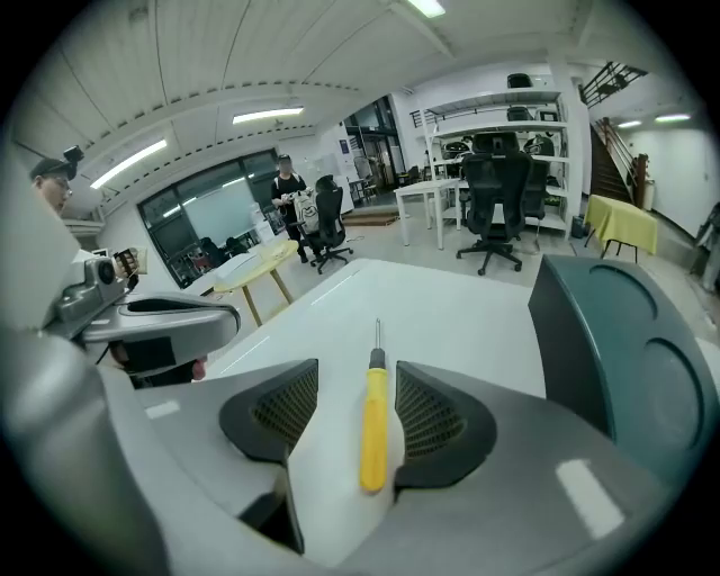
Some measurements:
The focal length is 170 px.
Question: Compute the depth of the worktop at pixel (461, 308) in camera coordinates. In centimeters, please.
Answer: ~19.4 cm

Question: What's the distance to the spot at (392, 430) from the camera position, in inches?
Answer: ~4.4 in

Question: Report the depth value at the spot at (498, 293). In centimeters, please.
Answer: ~19.2 cm

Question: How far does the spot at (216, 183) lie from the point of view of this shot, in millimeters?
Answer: ~3088 mm

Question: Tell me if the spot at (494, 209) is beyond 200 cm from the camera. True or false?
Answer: false

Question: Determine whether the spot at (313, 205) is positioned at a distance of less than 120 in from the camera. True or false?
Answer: true

